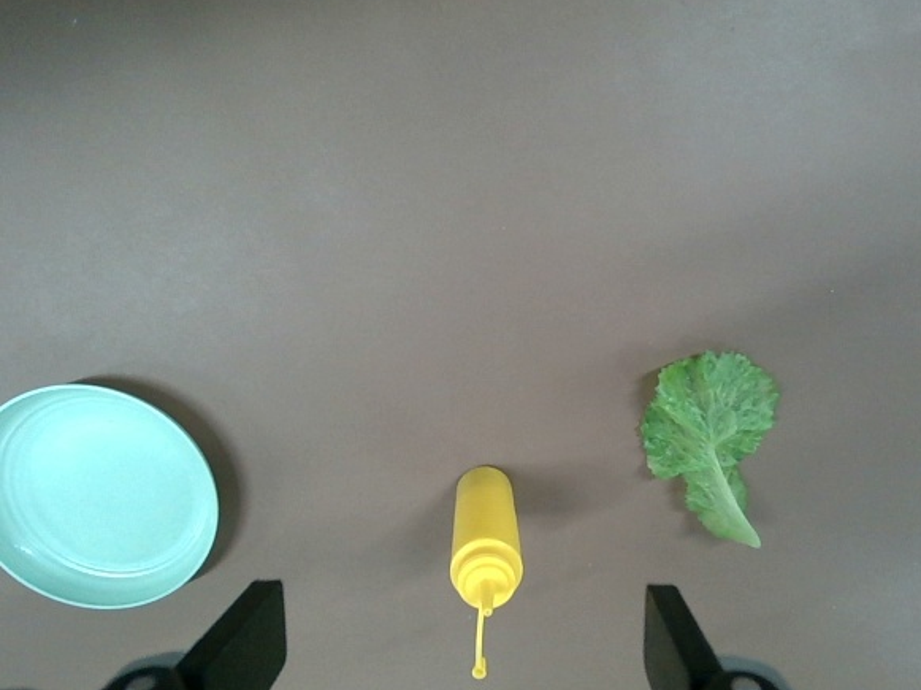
If a robot asked for the leftmost of the yellow squeeze bottle at (487,546) and the green lettuce leaf picked the yellow squeeze bottle at (487,546), did it make a mistake? Return JSON.
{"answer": "no"}
If the yellow squeeze bottle at (487,546) and the green lettuce leaf exchange spots in this image, where does the green lettuce leaf sit relative to the yellow squeeze bottle at (487,546), left or right? Return JSON.
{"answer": "left"}
If the image is read out row by row starting from the top, is the yellow squeeze bottle at (487,546) reached before the green lettuce leaf? Return JSON.
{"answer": "no"}
